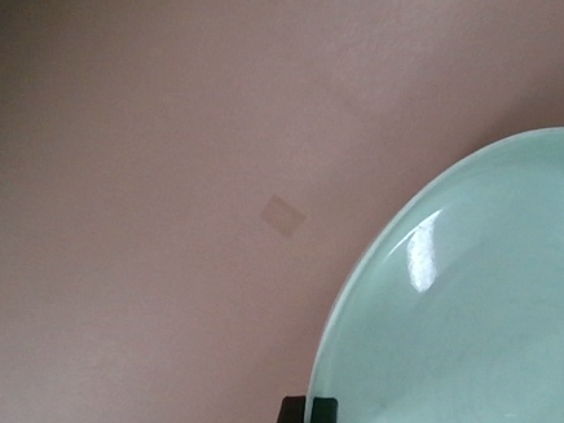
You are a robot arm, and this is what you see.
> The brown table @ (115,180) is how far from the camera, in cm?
The depth is 40.0 cm.
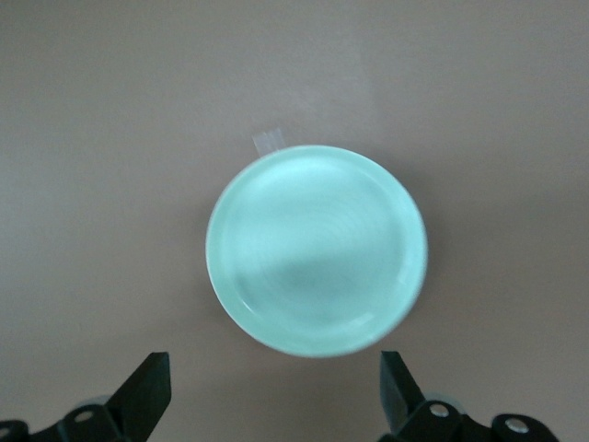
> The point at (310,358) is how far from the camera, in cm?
The depth is 34.8 cm.
